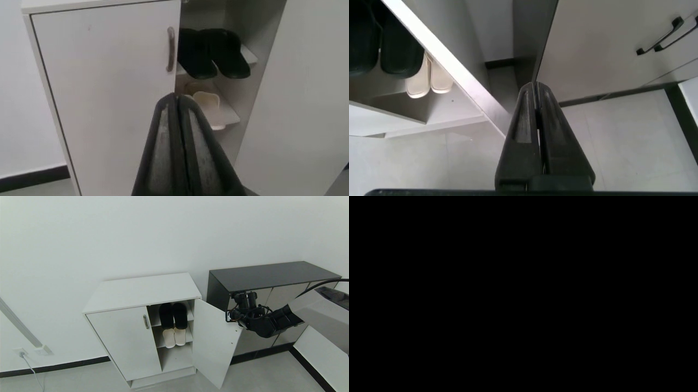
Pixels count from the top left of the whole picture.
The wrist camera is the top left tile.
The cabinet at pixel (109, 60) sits five hundred thirty-three millimetres from the camera.
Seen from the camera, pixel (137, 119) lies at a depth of six hundred fifty-one millimetres.
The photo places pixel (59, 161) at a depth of one thousand forty-four millimetres.
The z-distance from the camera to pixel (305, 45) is six hundred fifty-one millimetres.
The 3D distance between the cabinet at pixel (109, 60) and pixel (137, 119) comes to one hundred sixty-nine millimetres.
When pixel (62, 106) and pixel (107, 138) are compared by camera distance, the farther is pixel (107, 138).
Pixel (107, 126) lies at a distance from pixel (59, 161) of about five hundred twenty-eight millimetres.
